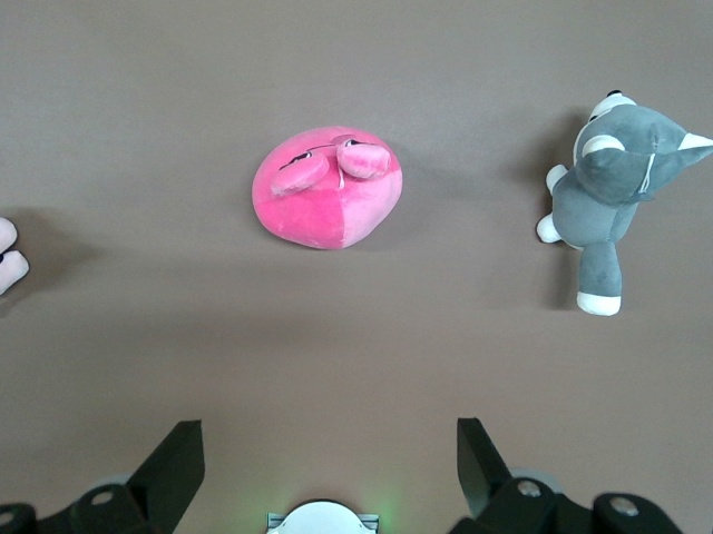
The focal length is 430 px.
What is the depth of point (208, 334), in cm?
65.2
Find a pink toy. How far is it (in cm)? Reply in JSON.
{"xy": [325, 188], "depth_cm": 46.5}
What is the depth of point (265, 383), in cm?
66.9
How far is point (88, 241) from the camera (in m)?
0.62
